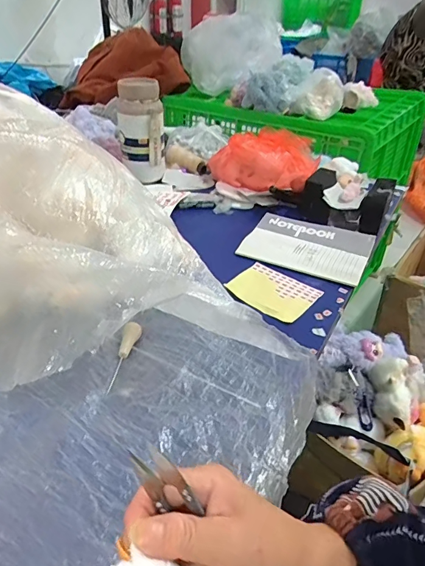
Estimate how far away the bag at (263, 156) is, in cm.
88.2
